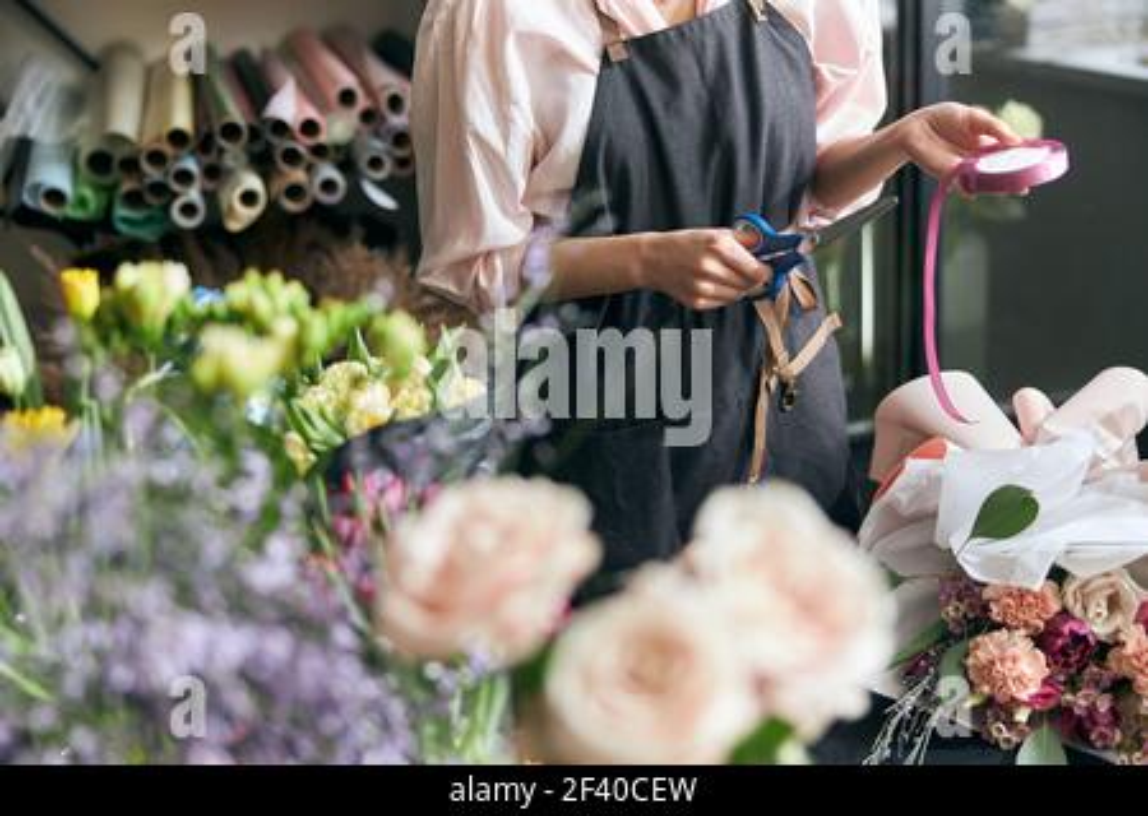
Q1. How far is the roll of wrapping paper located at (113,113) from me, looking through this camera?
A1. Looks like 334.0 centimeters.

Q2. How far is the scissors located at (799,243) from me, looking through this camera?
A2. Looks like 222.7 centimeters.

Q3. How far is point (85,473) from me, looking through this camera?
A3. Looks like 171.5 centimeters.

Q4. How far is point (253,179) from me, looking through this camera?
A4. Looks like 338.4 centimeters.

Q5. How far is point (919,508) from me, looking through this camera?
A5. Looks like 224.5 centimeters.

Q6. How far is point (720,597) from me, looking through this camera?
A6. Looks like 155.1 centimeters.

